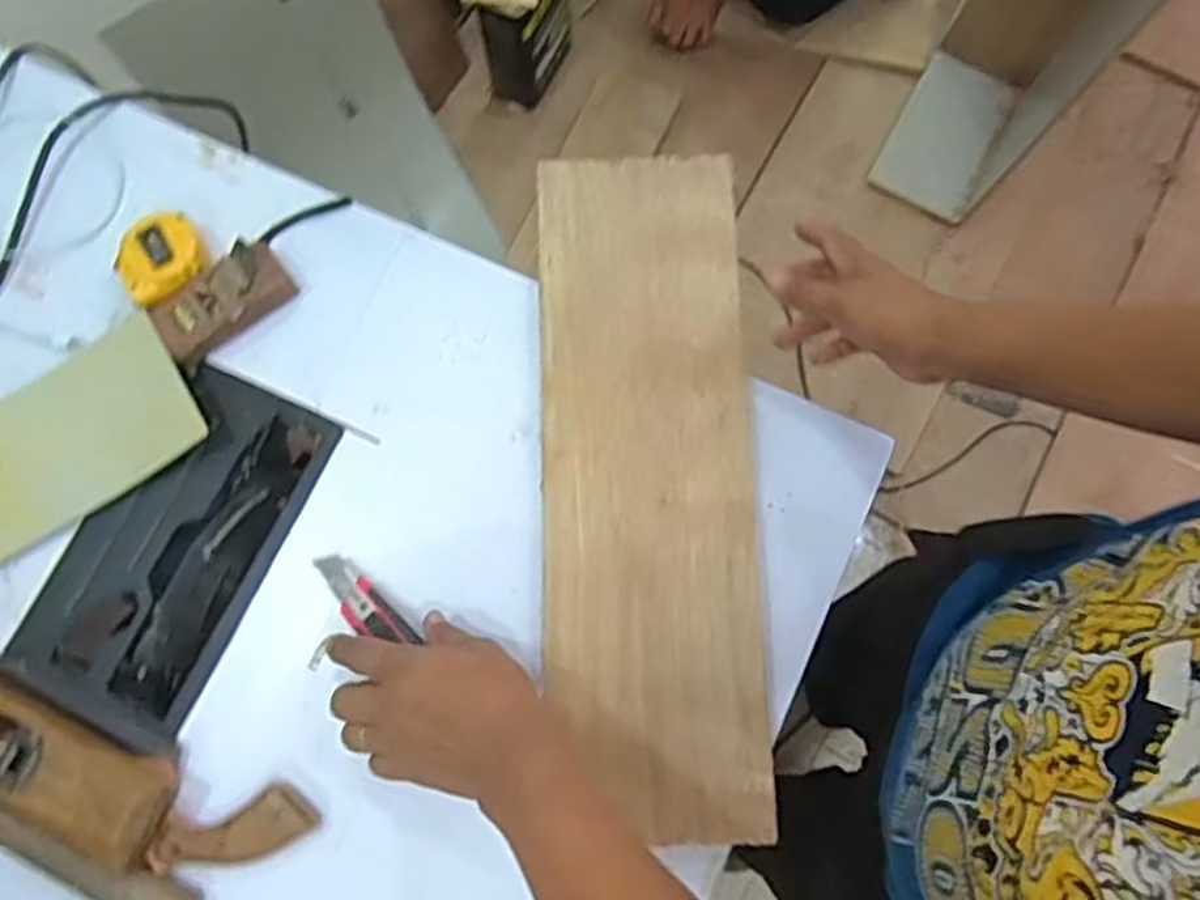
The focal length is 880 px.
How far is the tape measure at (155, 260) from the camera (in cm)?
67.0
